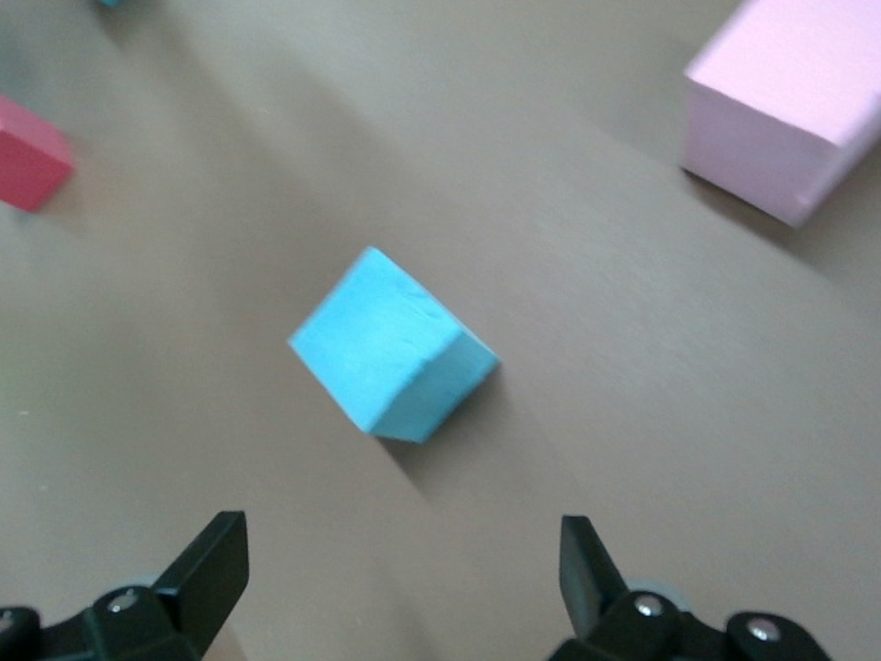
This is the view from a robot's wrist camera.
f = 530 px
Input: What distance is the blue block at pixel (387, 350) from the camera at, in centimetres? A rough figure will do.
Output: The blue block at pixel (387, 350) sits about 23 centimetres away.
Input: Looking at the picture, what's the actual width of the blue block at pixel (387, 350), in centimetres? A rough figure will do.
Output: About 8 centimetres, judging by the image.
